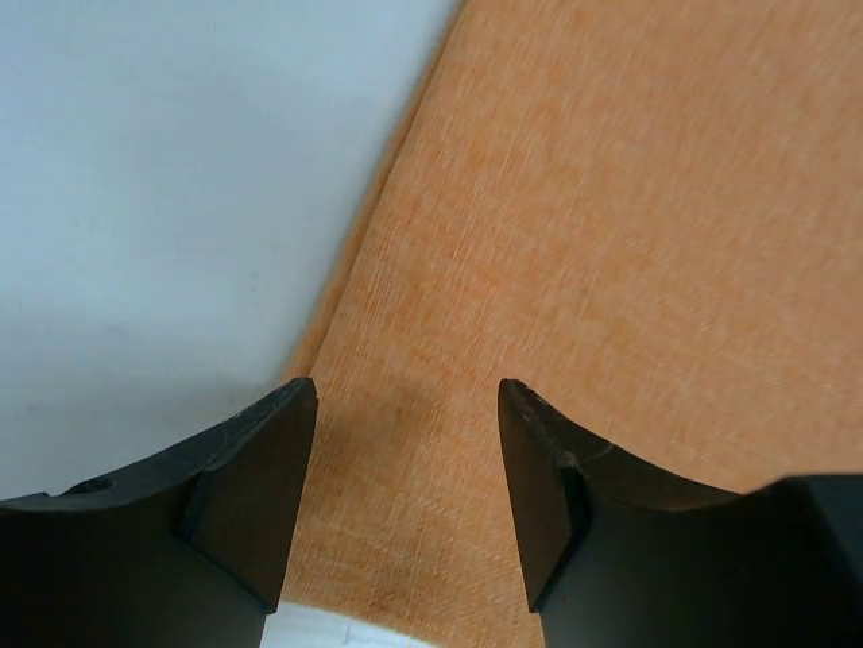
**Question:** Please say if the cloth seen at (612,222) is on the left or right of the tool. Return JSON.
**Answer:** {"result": "right"}

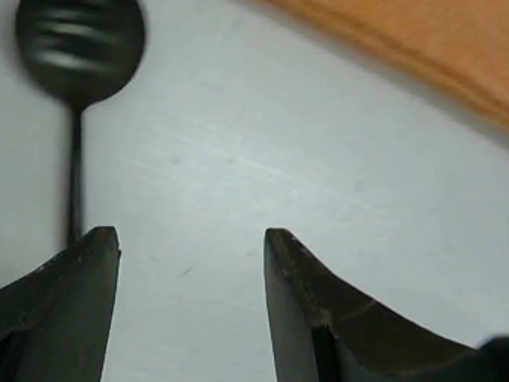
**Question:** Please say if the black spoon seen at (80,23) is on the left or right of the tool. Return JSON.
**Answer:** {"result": "left"}

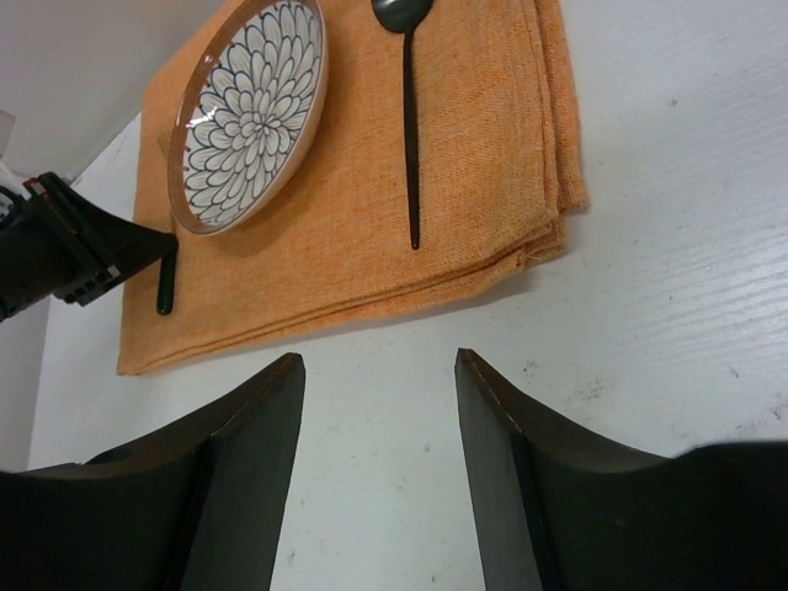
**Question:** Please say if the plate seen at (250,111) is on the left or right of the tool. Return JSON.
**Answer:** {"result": "left"}

